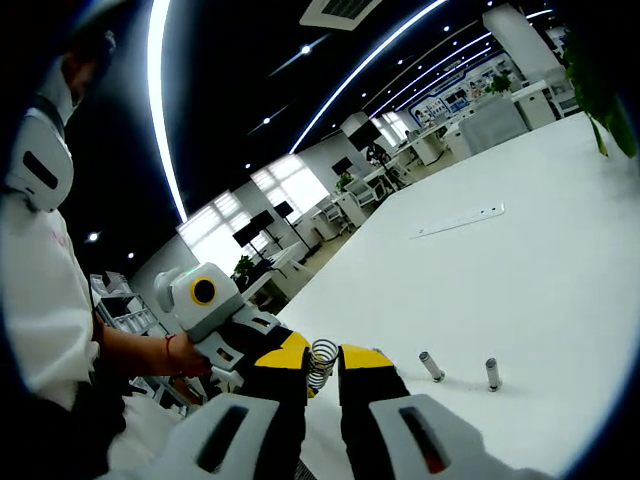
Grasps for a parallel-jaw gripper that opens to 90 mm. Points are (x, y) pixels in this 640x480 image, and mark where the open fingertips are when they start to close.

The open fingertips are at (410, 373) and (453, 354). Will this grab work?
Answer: Yes

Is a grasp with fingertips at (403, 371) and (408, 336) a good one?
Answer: No

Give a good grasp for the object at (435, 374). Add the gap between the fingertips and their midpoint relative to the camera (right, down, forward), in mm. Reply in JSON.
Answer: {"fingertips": [[416, 362], [449, 372]], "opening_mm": 52, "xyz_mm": [128, 141, 197]}

